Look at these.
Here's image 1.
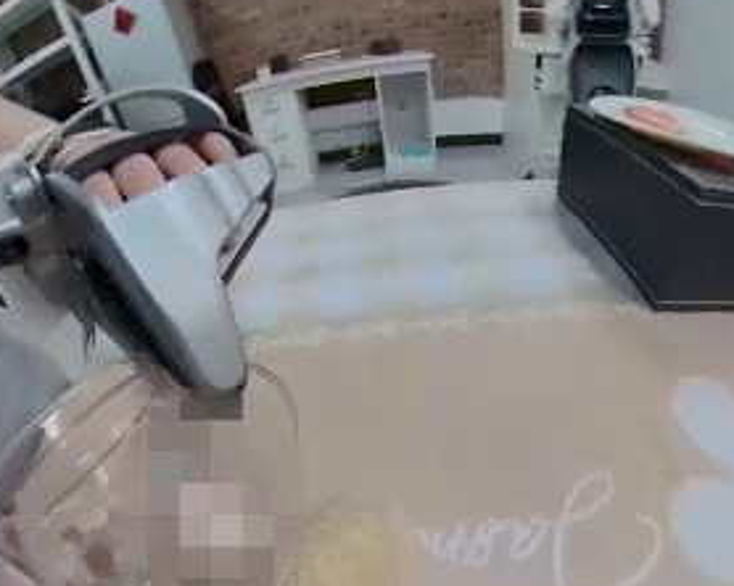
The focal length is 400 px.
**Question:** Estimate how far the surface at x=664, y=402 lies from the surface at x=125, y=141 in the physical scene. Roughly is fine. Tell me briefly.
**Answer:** Roughly 31 centimeters in a straight line.

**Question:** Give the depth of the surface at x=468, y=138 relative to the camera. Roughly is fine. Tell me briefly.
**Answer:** 317 centimeters from the camera.

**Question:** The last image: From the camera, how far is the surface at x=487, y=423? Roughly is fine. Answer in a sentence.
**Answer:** The camera is 21 centimeters from the surface at x=487, y=423.

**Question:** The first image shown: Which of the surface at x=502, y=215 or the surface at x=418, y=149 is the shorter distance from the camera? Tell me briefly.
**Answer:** Closer: the surface at x=502, y=215

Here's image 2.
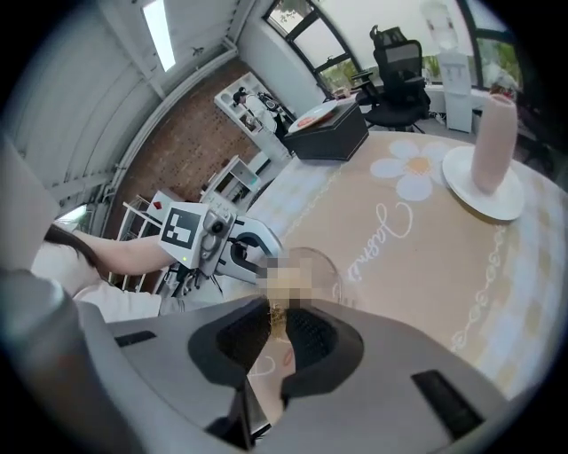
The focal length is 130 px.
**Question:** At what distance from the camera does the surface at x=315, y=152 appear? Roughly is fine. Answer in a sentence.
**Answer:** The camera is 34 centimeters from the surface at x=315, y=152.

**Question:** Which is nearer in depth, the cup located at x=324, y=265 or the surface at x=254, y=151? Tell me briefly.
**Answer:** The cup located at x=324, y=265, it seems.

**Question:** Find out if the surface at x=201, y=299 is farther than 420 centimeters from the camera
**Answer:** no

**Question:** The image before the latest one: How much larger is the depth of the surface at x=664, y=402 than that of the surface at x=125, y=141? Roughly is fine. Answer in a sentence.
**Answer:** The surface at x=664, y=402 is 5 centimeters farther back.

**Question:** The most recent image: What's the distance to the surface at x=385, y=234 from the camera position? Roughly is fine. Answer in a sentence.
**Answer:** That's 16 centimeters.

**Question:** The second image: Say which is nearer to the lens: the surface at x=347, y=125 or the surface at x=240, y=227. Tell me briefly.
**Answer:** the surface at x=240, y=227

